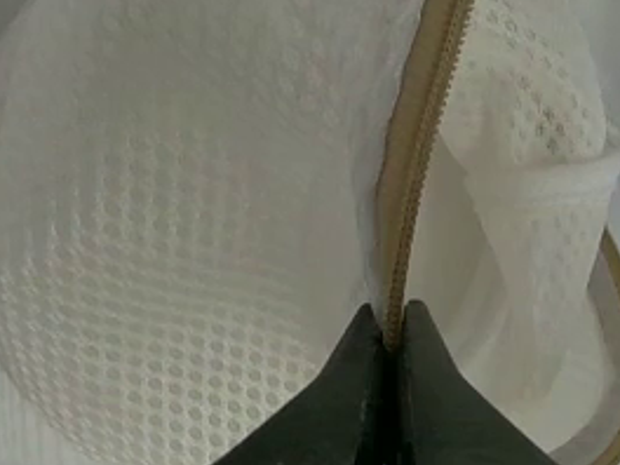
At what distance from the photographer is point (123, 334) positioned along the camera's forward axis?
0.727ft

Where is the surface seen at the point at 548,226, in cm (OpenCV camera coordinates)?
(6.1, -0.1, 23.0)

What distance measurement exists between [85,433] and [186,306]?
40mm

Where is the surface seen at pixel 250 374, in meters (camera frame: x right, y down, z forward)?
(-0.014, 0.035, 0.230)

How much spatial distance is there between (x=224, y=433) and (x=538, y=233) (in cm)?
9.3

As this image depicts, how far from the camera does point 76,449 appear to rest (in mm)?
231

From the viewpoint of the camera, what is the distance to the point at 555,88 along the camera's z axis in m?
0.223

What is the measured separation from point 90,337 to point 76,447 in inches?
1.17

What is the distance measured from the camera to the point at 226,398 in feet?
0.757

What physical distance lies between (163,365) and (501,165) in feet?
0.314

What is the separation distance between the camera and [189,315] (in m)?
0.223

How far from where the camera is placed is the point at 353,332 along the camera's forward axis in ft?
0.428

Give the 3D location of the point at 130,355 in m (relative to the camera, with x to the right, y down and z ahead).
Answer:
(-0.042, 0.029, 0.224)

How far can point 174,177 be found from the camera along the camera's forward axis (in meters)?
0.212

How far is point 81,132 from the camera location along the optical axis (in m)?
0.206

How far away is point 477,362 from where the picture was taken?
24.2 cm

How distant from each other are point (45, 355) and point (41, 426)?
0.018m
